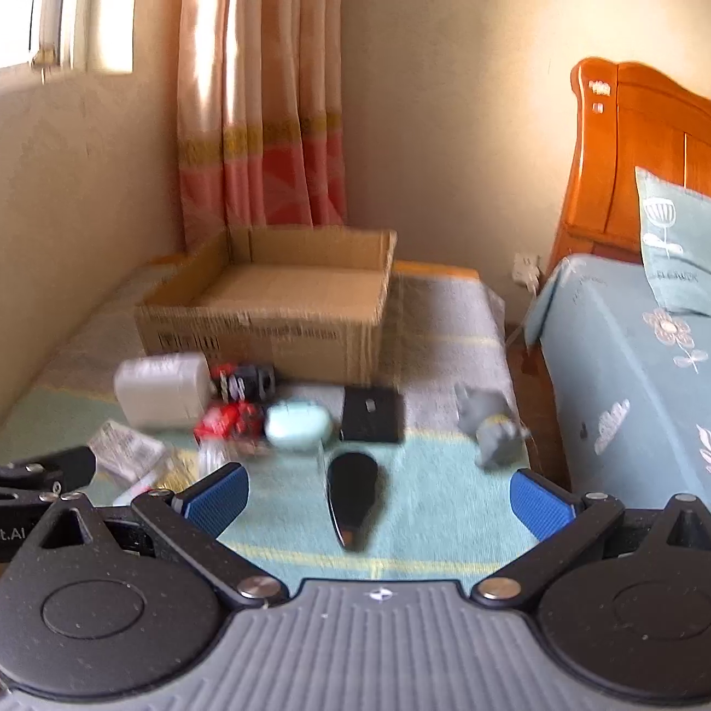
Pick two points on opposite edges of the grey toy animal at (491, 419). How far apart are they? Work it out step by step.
Real span ≈ 4.5 cm
Opposite edges: (465, 434), (511, 409)
Span in the image = sqrt((511 - 465)^2 + (434 - 409)^2) = 52 px
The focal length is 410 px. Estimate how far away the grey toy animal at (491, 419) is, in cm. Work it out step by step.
Distance = focal length * real span / span in the image = 410 * 4.5 / 52 = 35.5 cm
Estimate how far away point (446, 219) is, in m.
1.212
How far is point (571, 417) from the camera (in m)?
0.883
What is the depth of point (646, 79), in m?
0.753
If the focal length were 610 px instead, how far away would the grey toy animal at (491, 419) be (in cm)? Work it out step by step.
Distance = focal length * real span / span in the image = 610 * 4.5 / 52 = 52.8 cm
